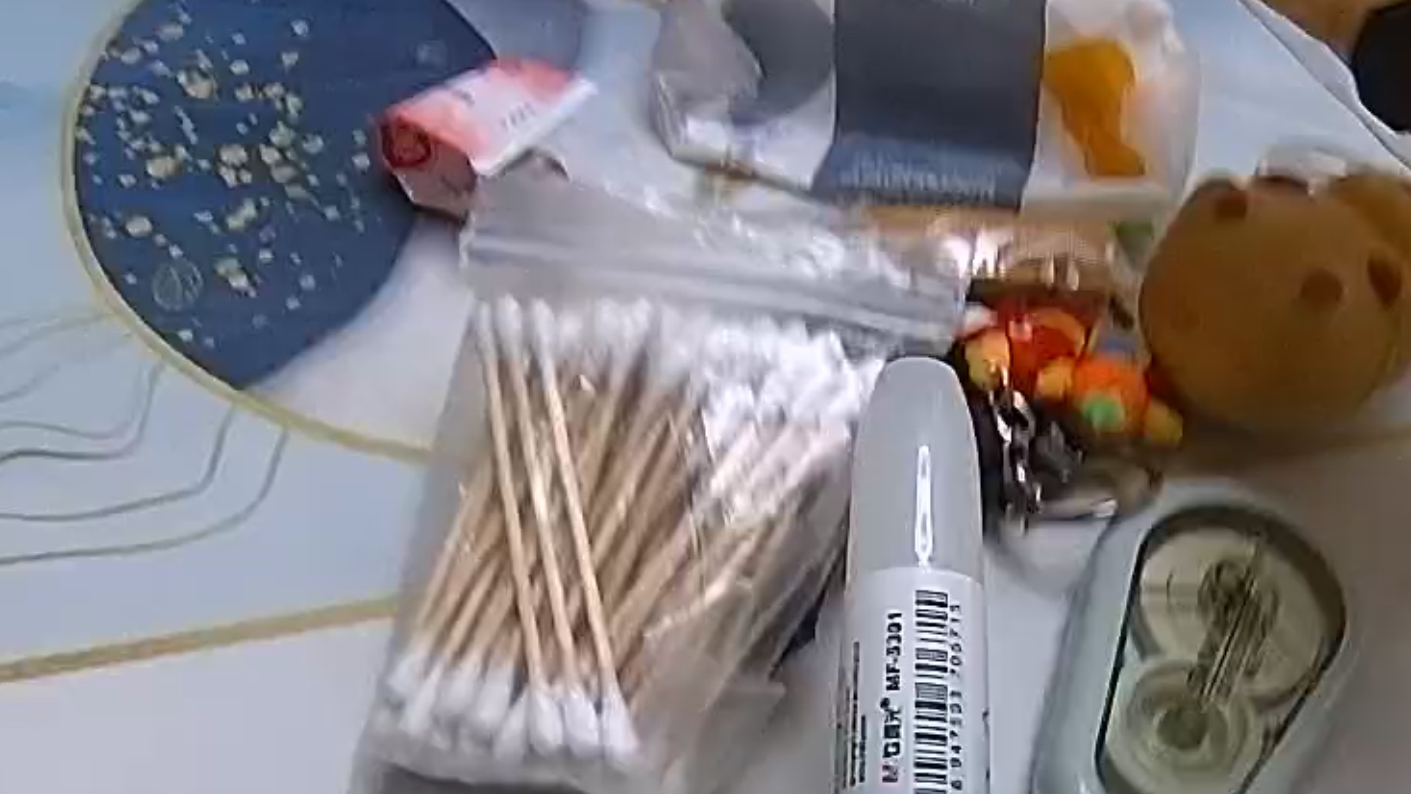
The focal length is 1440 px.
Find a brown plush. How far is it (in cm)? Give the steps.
Position in the image: (1298, 293)
Edge pixels: (1294, 174), (1311, 439)
Apparent size = sqrt((1311 - 1294)^2 + (439 - 174)^2) = 266 px
True size: about 5.0 cm
Depth = focal length * true size / apparent size = 1440 * 5.0 / 266 = 27.1 cm
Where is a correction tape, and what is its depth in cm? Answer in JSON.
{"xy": [1192, 696], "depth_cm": 22.7}
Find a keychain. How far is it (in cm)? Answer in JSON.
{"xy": [1077, 389], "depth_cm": 25.5}
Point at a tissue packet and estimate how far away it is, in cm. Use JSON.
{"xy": [923, 43], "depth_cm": 29.6}
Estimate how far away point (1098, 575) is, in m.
0.24
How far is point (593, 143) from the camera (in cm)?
30.5
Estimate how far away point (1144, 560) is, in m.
0.24
